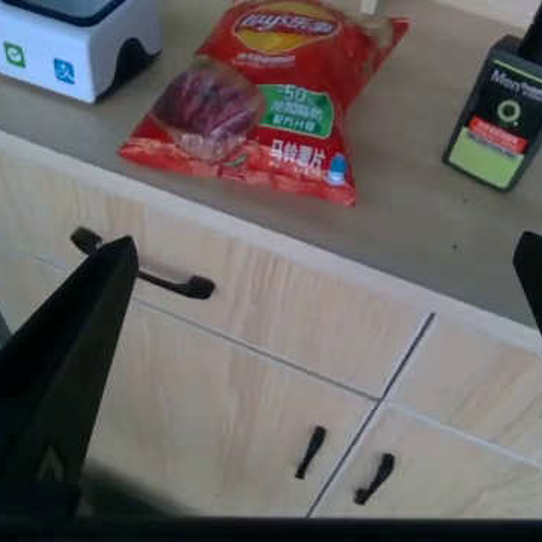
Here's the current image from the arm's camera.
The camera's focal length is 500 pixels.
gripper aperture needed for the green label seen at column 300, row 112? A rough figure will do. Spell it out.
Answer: two inches
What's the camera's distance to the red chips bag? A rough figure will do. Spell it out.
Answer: thirteen inches
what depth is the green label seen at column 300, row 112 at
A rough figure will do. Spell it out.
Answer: thirteen inches
